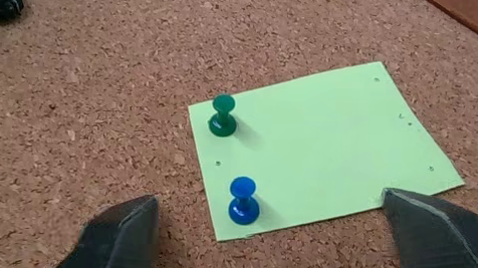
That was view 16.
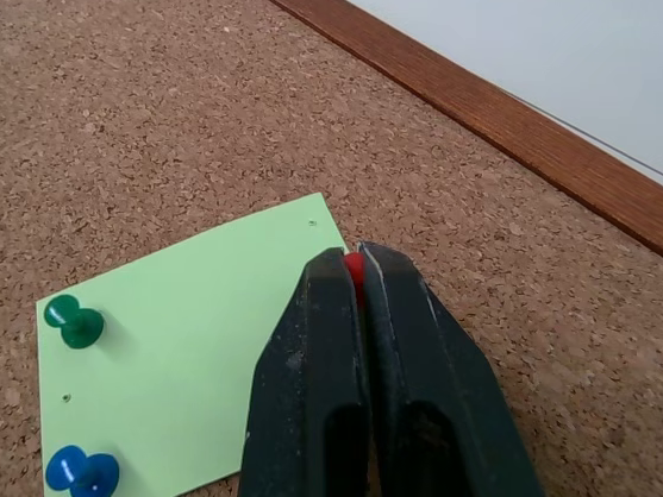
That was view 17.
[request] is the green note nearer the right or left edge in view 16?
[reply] right
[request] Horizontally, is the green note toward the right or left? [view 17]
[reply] left
